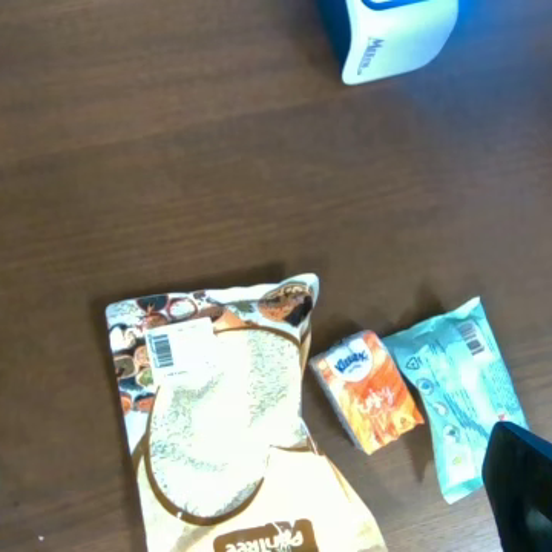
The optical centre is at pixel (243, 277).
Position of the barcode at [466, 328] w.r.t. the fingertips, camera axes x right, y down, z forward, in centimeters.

(16.5, 0.4, 26.6)

